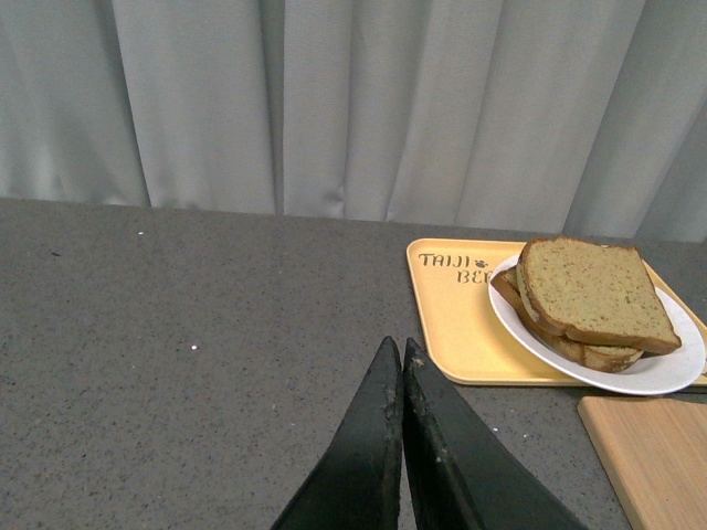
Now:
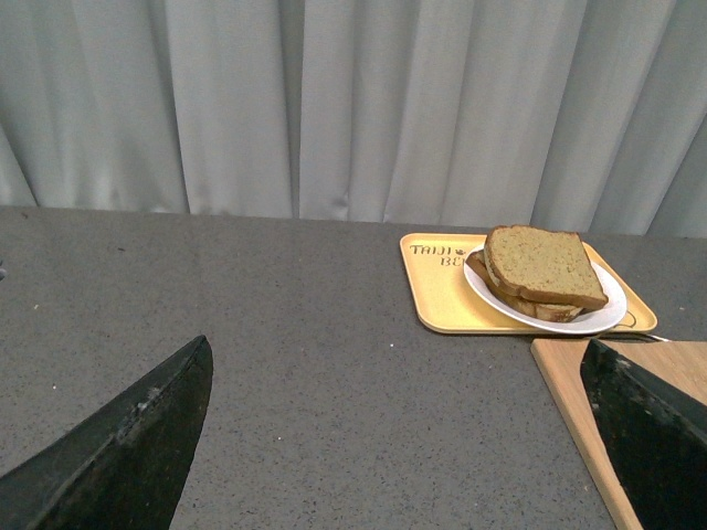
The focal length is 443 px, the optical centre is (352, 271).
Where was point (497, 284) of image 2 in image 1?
[535, 319]
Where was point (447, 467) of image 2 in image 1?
out of view
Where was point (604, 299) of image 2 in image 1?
[676, 342]
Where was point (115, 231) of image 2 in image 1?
[53, 229]
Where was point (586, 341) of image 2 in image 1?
[652, 401]
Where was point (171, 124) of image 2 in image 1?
[122, 95]
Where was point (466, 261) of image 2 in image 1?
[491, 281]
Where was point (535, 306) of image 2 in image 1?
[583, 348]
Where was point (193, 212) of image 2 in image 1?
[155, 205]
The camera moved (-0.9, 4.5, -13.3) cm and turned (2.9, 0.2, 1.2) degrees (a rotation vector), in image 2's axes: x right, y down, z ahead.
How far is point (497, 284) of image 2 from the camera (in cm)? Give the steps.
Match in image 1: (535, 319)
Lens distortion: small
Corrected for the turn = (535, 319) rotated by (-2.9, -0.2, -1.2) degrees = (536, 338)
Shift in y = 338 - 284 = 54 px
Pixels from centre = 338 - 271 = 67 px
Depth = (focal length * move down - pixels from centre * move ahead) / shift = (443 * 4.5 - 67 * (-13.3)) / 54 = (1993.5 - (-891.1)) / 54 = 2884.6 / 54 = 53.4 cm
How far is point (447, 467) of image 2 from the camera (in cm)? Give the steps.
Match in image 1: out of view, so can't triangulate
Depth ≈ 37.3 cm
